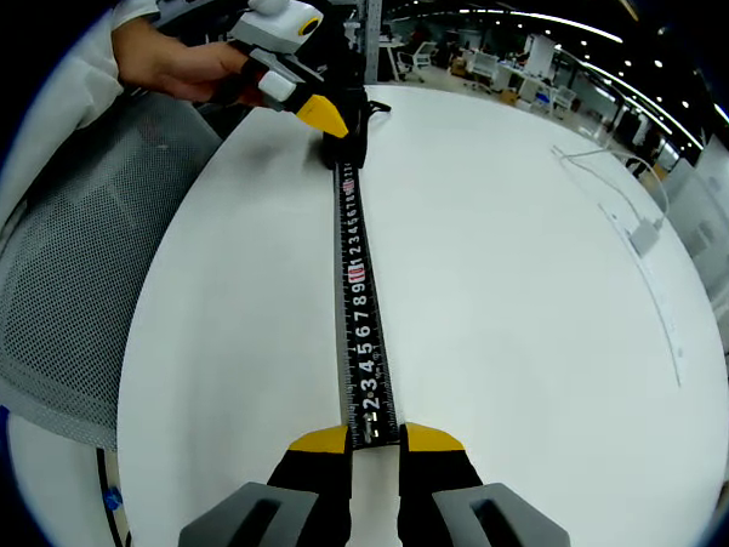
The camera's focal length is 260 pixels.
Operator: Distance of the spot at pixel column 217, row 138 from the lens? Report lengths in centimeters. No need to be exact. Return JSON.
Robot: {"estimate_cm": 34}
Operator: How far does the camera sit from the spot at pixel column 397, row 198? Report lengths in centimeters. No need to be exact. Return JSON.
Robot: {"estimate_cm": 21}
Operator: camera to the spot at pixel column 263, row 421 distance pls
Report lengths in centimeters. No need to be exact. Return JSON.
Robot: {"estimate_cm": 12}
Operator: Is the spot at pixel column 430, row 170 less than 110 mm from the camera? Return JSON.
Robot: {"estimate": false}
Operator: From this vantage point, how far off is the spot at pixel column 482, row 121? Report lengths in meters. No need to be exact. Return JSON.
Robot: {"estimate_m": 0.34}
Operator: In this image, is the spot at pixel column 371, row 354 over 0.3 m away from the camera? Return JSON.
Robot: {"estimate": false}
